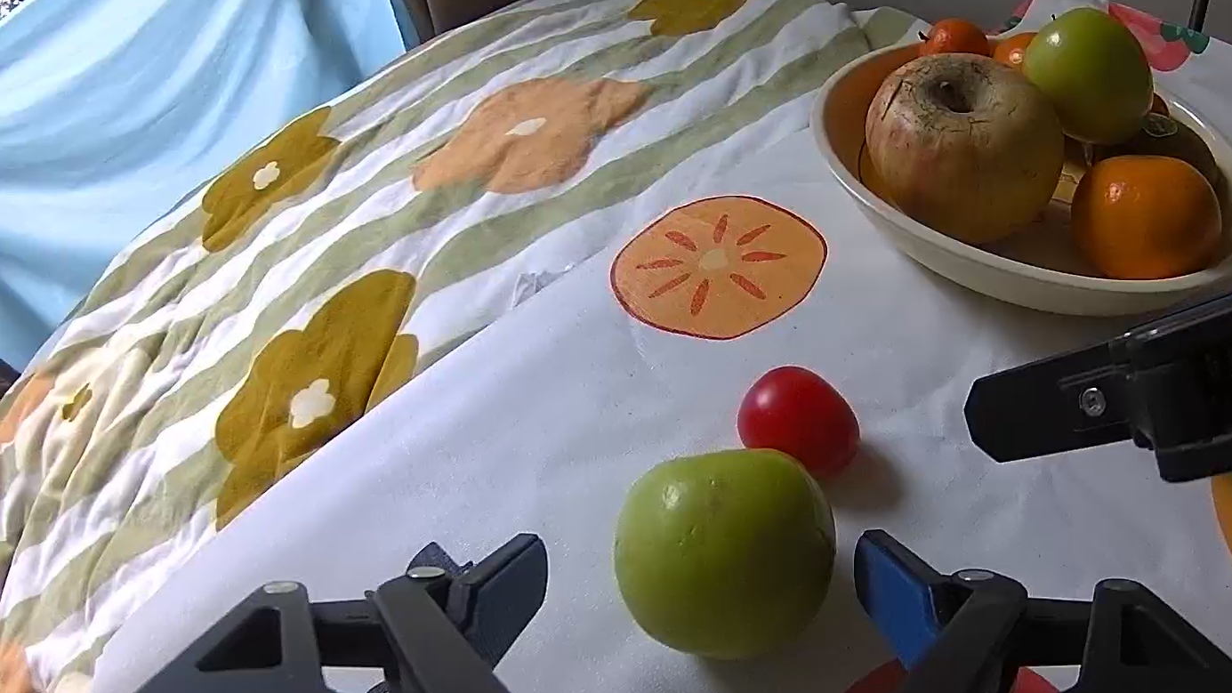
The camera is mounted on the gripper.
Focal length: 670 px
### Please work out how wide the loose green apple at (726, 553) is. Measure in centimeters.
The loose green apple at (726, 553) measures 5.1 cm across.

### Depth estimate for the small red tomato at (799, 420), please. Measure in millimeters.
The small red tomato at (799, 420) has a depth from the camera of 184 mm.

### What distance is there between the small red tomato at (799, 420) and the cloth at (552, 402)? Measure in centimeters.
The small red tomato at (799, 420) and the cloth at (552, 402) are 9.3 cm apart.

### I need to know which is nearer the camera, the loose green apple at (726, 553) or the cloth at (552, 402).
The nearer to the camera, of the loose green apple at (726, 553) and the cloth at (552, 402), is the loose green apple.

